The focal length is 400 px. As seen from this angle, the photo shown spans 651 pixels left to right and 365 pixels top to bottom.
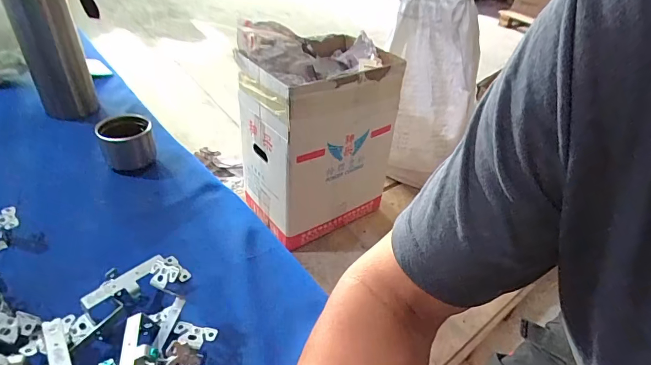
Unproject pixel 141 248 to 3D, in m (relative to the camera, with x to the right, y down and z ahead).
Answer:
(-0.182, 0.066, 0.396)

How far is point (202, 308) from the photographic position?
1.191 ft

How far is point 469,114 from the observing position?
1.424 meters

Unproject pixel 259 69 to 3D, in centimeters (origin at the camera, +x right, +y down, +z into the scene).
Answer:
(-17.3, -29.4, 104.3)

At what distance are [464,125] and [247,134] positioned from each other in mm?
748

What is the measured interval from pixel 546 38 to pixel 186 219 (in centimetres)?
37.4

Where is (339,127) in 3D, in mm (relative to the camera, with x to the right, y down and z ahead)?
(37, -145, 1051)

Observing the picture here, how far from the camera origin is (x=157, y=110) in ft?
7.524

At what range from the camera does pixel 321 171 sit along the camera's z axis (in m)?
1.110

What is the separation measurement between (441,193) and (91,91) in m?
0.579

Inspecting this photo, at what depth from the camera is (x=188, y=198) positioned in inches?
18.56

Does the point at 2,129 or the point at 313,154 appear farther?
the point at 313,154

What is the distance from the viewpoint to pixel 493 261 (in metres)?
0.248

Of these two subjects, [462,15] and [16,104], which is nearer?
[16,104]

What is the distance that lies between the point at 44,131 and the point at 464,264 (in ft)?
1.970

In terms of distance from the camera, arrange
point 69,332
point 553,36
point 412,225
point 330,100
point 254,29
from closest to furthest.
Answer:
point 553,36 → point 412,225 → point 69,332 → point 330,100 → point 254,29

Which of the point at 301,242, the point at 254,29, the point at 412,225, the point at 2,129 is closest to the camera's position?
the point at 412,225

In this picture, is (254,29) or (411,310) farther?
(254,29)

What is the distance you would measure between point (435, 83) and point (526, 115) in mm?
1248

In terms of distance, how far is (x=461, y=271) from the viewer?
259mm

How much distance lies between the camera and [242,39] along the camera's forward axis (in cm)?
112.5

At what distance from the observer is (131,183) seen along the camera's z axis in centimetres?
48.3

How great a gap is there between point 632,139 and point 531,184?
0.050m
